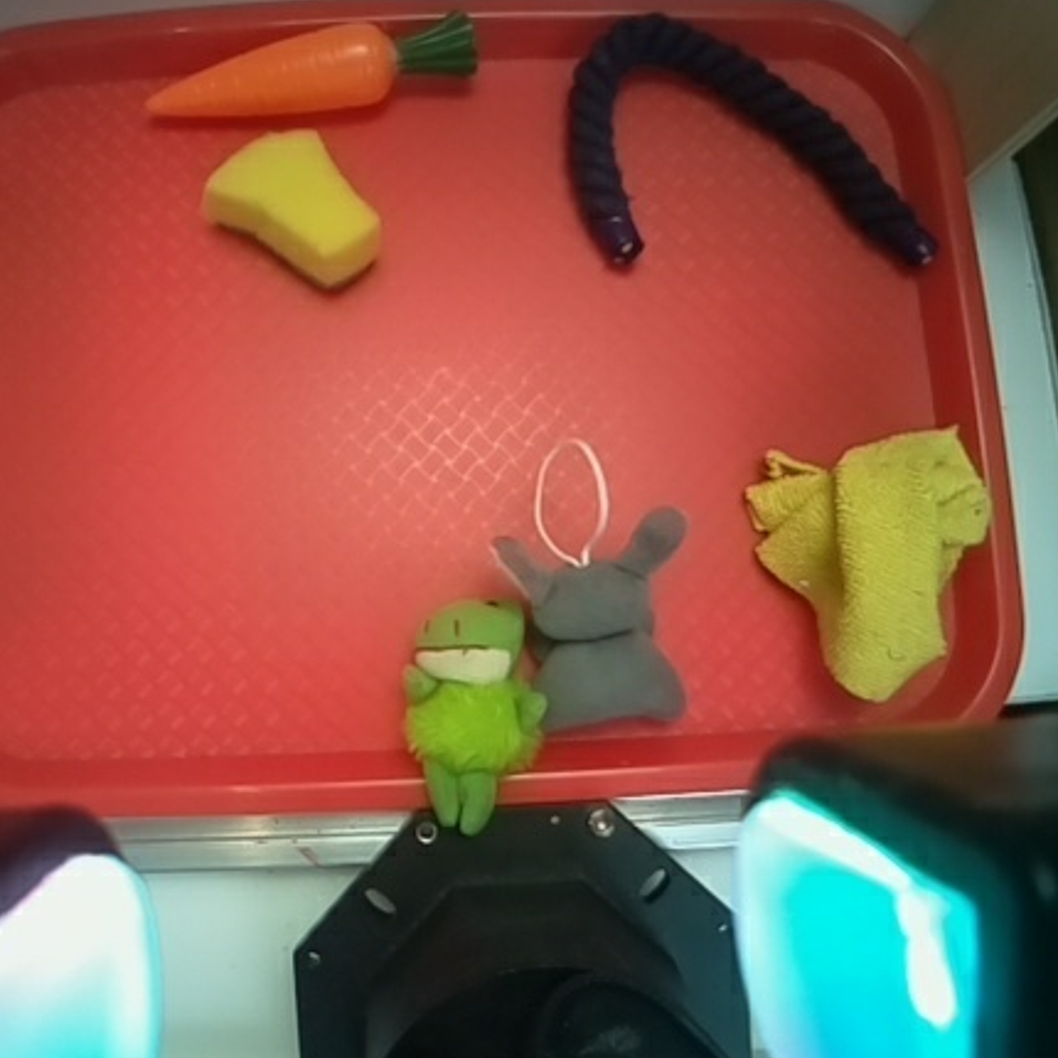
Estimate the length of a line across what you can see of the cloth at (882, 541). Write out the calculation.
Actual size ≈ 7.9 cm
Endpoints: (798, 595), (981, 479)
Apparent size = √((981 − 798)² + (595 − 479)²) = 217 px
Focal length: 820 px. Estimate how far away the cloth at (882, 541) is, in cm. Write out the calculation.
Distance = focal length × actual size ÷ apparent size = 820 × 7.9 ÷ 217 = 29.9 cm
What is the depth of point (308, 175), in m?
0.294
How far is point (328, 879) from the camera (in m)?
0.295
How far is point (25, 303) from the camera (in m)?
0.307
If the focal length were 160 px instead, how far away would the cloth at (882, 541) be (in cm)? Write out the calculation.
Distance = focal length × actual size ÷ apparent size = 160 × 7.9 ÷ 217 = 5.8 cm
